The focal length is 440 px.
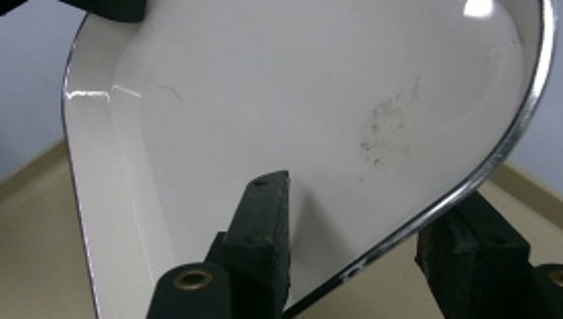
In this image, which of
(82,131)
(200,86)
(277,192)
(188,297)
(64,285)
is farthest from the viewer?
(64,285)

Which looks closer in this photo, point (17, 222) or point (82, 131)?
point (82, 131)

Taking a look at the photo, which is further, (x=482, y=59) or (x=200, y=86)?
(x=200, y=86)

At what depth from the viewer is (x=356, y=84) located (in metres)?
0.102

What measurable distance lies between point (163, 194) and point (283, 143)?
0.208ft

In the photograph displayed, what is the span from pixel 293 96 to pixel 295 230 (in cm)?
3.9

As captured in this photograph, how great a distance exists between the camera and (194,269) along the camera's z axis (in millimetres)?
71

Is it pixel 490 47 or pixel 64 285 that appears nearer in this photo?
pixel 490 47

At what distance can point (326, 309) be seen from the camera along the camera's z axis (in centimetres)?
19.5

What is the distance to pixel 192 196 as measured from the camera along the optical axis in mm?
151

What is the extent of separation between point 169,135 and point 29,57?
11.22 inches

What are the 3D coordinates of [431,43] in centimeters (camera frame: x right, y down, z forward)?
(3.1, -2.4, 9.0)

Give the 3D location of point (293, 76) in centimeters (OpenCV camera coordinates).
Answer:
(0.4, -2.3, 12.5)

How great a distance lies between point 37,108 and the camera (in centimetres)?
34.2

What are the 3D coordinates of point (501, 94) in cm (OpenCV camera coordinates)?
(4.0, -1.2, 7.8)

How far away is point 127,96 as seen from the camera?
189mm

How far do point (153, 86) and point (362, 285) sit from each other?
4.87 inches

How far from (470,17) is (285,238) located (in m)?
0.057

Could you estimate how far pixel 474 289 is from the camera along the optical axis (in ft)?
0.226

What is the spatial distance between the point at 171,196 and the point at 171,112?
3.2 centimetres

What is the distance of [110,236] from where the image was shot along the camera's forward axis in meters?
0.166

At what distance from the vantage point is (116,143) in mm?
185

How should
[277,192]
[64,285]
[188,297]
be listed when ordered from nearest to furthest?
[188,297]
[277,192]
[64,285]
